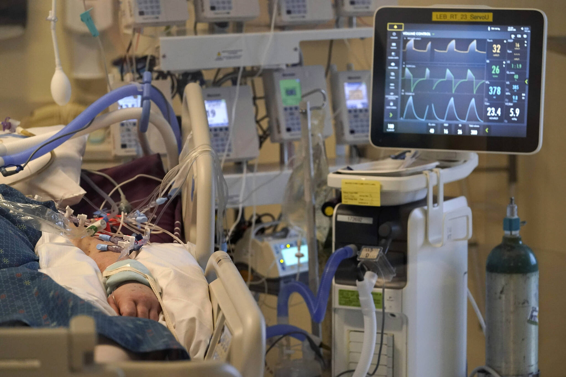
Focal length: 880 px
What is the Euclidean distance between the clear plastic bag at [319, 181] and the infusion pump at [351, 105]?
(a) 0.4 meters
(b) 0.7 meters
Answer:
(a) 0.4 meters
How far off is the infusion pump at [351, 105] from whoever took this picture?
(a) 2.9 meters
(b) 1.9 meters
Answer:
(a) 2.9 meters
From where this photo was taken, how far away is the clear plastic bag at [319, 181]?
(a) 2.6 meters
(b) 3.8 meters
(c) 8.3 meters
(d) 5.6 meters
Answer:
(a) 2.6 meters
